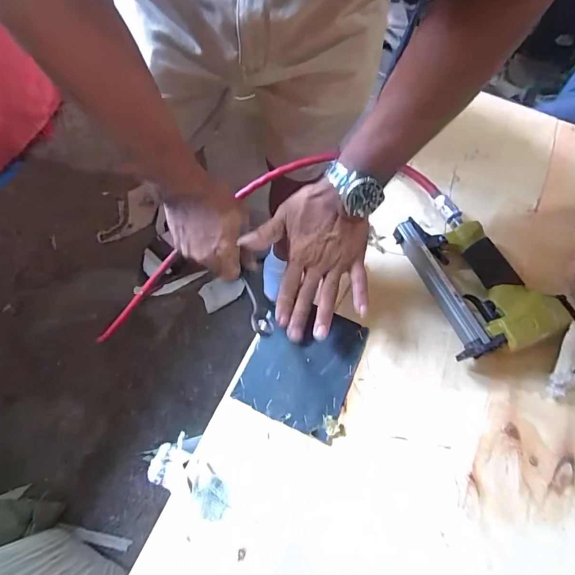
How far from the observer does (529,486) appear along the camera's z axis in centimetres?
35.4

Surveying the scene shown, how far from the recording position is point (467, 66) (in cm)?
29.1

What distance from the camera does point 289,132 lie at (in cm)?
58.3

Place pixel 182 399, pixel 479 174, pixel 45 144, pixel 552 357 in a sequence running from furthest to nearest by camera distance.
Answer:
pixel 45 144
pixel 182 399
pixel 479 174
pixel 552 357

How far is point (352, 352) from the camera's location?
406mm

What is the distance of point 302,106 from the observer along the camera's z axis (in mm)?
526

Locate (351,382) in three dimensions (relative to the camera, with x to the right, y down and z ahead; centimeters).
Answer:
(7.1, 10.6, 39.1)

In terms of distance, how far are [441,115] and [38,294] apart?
43.26 inches

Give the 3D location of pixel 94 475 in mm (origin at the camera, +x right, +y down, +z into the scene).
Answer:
(-434, 422, 799)

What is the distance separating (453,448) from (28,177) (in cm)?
124.5

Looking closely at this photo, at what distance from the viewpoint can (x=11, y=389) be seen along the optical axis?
0.898 metres

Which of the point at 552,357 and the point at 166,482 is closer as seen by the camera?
the point at 166,482

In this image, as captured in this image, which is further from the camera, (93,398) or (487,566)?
(93,398)

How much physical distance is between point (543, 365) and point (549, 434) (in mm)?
74

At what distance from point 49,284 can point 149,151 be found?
878 millimetres

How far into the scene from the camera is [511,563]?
1.055ft

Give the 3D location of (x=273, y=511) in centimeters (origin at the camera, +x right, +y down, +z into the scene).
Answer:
(-1.3, 21.1, 33.4)

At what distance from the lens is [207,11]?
42.4 centimetres

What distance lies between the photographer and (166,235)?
1009 millimetres

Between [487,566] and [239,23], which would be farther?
[239,23]

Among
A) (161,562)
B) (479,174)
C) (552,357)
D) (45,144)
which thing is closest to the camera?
(161,562)

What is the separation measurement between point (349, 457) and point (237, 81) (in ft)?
1.638

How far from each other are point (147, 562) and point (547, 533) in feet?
1.220
